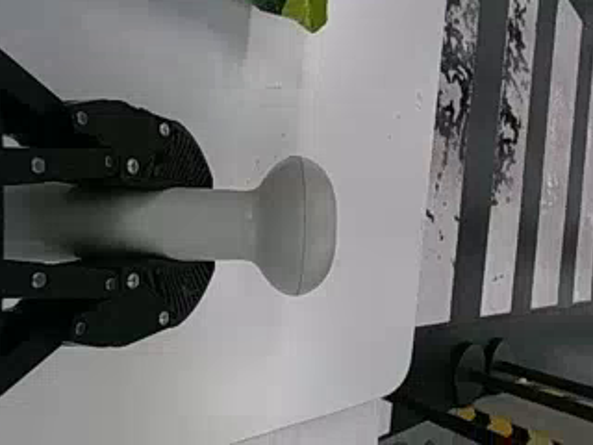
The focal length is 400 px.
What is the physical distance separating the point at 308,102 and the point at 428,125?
0.572 ft

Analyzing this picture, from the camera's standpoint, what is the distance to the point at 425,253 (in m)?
1.74

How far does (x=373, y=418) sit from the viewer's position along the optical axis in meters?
0.43

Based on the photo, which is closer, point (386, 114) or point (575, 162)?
point (386, 114)

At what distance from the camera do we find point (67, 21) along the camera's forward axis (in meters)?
0.23

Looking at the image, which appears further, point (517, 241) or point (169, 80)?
point (517, 241)

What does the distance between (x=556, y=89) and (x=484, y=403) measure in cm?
216.9

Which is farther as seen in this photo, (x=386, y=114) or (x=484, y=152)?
(x=484, y=152)

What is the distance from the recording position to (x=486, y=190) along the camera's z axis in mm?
2065

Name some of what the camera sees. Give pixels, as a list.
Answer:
- white plastic scanner (299, 225)

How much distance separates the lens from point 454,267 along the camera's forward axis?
1904 millimetres

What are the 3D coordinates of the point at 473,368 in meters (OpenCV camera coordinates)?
(0.912, 0.753, 1.985)

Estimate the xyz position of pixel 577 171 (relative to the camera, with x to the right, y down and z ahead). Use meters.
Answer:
(2.274, -0.414, 3.019)

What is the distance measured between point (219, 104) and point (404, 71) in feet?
0.72

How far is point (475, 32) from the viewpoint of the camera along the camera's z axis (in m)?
1.91

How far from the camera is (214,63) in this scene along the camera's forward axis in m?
0.28

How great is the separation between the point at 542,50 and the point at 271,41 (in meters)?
2.87

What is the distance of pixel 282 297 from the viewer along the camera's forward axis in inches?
12.83
